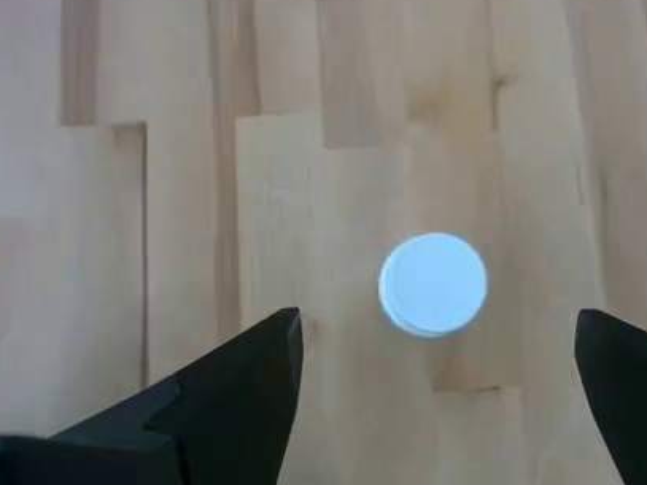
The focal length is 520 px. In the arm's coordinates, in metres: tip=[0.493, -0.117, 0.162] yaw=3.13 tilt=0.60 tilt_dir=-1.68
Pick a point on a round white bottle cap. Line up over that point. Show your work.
Round white bottle cap: at (431, 285)
Where the gripper would land: (399, 353)
Gap right in the picture ≈ 0.007 m
Gap up in the picture ≈ 0.021 m
Picture right, in the arm's axes = (cos(yaw), sin(yaw)) = (cos(3.13), sin(3.13)) = (-1.000, 0.012)
Picture up, in the arm's axes = (-sin(yaw), cos(yaw)) = (-0.012, -1.000)
Move = gap right × picture right + gap up × picture up = 0.007 × (-1.000, 0.012) + 0.021 × (-0.012, -1.000) = (-0.007, -0.021) m
Goal = tip + move = (0.493, -0.117) + (-0.007, -0.021) = (0.486, -0.138) m
Length of the move = √((-0.007)² + (-0.021)²) = 0.022 m
Already lined up (within 0.02 m)? 0.022 ≥ 0.02, so no
